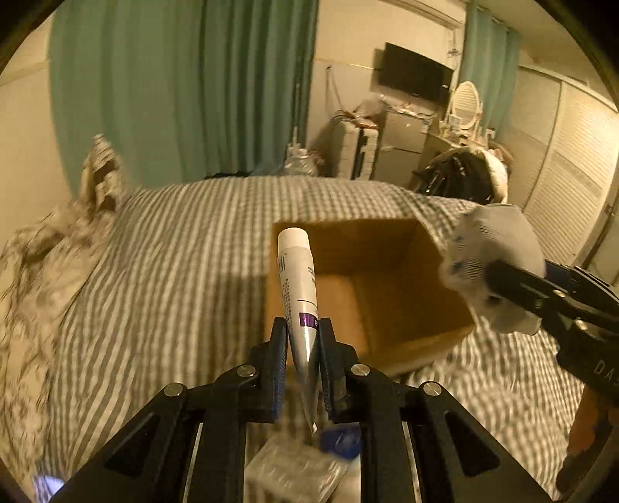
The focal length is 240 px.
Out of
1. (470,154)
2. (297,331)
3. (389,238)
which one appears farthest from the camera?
(470,154)

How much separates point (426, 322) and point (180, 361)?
0.34 m

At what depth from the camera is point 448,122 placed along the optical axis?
1.53 m

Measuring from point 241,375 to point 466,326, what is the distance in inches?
9.81

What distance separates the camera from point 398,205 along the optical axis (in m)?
0.56

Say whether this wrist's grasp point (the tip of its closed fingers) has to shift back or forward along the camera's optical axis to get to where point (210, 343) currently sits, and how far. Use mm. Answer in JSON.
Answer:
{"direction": "forward", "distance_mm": 161}

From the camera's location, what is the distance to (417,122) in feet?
4.66

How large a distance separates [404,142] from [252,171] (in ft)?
4.26

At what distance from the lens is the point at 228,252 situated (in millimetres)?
398

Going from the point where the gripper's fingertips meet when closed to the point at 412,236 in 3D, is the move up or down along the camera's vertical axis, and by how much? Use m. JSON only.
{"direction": "up", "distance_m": 0.072}

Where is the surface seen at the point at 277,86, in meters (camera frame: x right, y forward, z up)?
(-0.199, 1.477, 1.358)

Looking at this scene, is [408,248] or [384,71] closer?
[408,248]

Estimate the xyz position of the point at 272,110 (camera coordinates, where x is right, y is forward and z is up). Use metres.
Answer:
(-0.246, 1.604, 1.197)

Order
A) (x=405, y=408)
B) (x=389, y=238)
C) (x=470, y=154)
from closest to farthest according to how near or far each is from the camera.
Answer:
(x=405, y=408)
(x=389, y=238)
(x=470, y=154)

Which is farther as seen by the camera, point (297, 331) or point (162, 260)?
point (162, 260)

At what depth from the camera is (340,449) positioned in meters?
0.20

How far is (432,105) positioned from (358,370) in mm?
2288

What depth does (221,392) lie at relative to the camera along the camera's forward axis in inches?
2.50

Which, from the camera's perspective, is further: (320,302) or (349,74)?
(349,74)

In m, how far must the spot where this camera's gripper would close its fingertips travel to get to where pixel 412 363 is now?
0.18

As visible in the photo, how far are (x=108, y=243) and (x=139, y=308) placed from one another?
19.2 centimetres

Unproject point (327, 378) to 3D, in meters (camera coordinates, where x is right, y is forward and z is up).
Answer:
(0.009, 0.077, -0.041)

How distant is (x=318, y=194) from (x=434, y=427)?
0.54 metres

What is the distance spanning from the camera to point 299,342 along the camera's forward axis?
0.10 m

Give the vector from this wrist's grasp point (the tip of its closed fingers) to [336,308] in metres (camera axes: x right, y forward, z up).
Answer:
(0.049, 0.210, -0.035)

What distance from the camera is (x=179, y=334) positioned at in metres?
0.29

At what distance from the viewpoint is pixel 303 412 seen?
24.3cm
